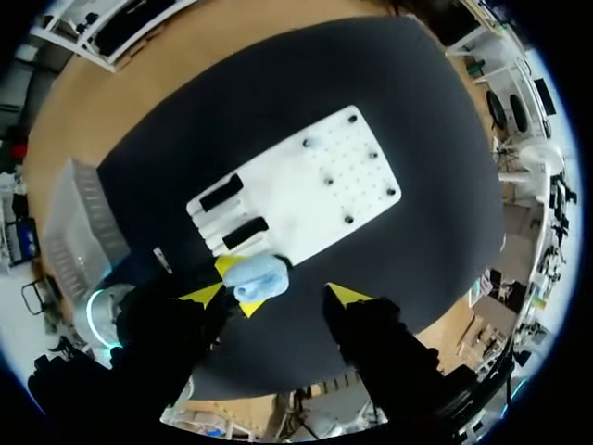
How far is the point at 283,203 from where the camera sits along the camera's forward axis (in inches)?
10.63

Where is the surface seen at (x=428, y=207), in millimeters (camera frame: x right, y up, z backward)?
(249, 16, -272)

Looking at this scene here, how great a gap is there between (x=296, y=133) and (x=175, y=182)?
0.199m

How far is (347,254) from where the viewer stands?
0.283m

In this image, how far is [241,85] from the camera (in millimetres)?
250

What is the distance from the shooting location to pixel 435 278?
291 mm

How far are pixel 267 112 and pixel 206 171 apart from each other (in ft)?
0.407

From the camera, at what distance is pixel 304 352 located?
30.8cm

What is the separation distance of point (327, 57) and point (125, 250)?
1.627ft

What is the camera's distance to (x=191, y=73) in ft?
0.821

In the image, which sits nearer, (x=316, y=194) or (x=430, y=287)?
(x=316, y=194)

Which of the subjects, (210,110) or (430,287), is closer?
(210,110)

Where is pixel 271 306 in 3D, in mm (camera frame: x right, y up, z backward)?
(-20, -145, -295)

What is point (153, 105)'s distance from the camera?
0.843ft

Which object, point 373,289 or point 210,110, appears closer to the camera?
point 210,110

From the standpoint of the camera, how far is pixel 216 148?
265mm

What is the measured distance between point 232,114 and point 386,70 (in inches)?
11.07
